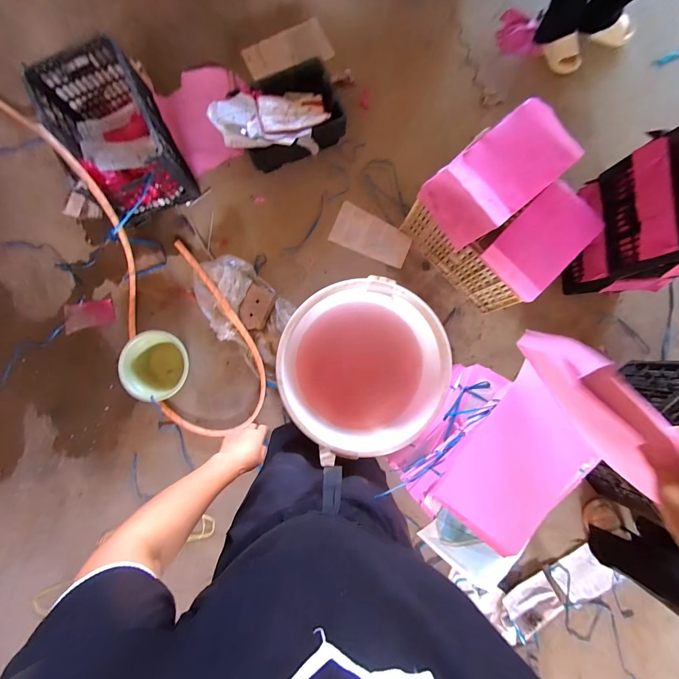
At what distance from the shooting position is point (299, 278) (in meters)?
1.339

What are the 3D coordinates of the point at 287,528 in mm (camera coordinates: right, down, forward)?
(-51, 183, 301)

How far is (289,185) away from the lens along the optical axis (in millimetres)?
1349

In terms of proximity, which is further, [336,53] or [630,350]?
[336,53]

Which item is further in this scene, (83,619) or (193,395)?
(193,395)

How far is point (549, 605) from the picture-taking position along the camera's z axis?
1261 millimetres

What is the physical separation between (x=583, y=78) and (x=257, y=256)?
5.443 ft

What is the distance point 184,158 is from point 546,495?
171.1 centimetres

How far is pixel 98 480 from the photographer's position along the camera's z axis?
1.343m

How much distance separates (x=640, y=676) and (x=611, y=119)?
239.2cm

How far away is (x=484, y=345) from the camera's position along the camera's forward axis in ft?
4.311

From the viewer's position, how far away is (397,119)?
1.522 metres

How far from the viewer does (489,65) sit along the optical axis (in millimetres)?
1433

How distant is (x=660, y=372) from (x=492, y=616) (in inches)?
46.42

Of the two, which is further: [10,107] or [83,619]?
[10,107]

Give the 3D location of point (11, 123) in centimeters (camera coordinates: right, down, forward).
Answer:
(-162.0, -106.8, 153.3)

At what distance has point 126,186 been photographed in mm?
1178

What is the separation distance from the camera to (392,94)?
1.507 metres

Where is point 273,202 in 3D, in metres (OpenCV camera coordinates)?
(-0.288, -0.593, 1.344)

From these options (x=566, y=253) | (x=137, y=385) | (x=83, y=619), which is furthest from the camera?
(x=137, y=385)

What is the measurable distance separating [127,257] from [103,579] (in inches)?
51.54

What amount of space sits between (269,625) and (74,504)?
164.5 centimetres

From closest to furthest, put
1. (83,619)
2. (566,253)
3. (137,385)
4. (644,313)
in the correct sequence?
(83,619), (566,253), (137,385), (644,313)
